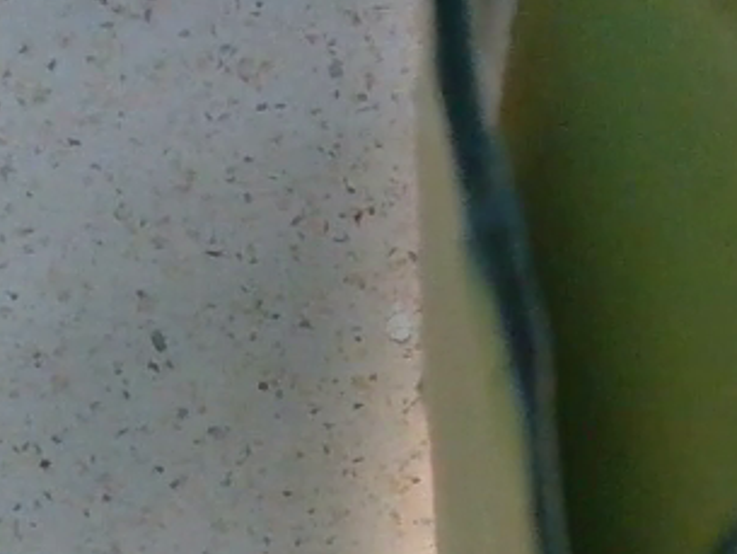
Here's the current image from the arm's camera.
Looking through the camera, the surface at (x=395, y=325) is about 0.262 meters away.
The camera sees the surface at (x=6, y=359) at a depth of 0.241 meters.
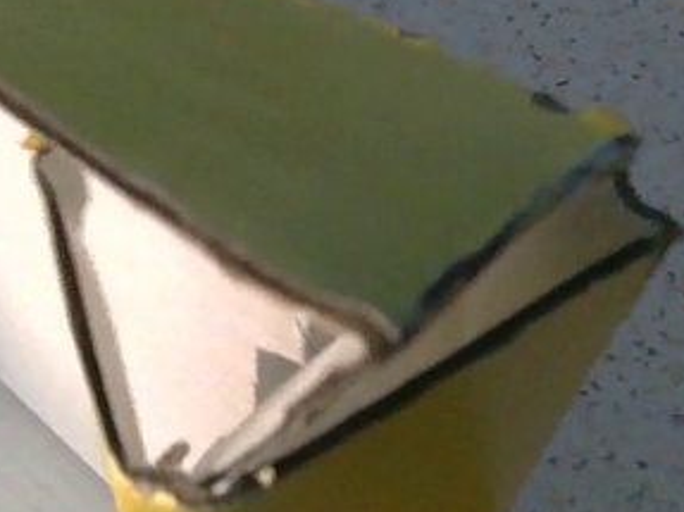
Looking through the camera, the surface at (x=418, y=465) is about 0.067 meters away.
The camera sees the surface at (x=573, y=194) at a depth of 0.058 meters.
